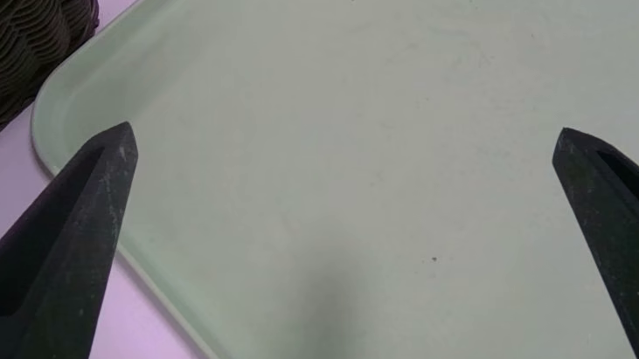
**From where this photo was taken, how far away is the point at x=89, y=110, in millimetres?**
263 millimetres or so.

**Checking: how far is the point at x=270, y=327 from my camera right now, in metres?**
0.23 metres, roughly.

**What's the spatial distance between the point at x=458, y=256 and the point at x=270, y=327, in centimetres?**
Roughly 8 centimetres.

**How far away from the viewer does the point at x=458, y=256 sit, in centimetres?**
Close to 23 centimetres.

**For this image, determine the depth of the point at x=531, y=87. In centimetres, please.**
I'd estimate 25 centimetres.

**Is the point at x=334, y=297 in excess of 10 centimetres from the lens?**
Yes.

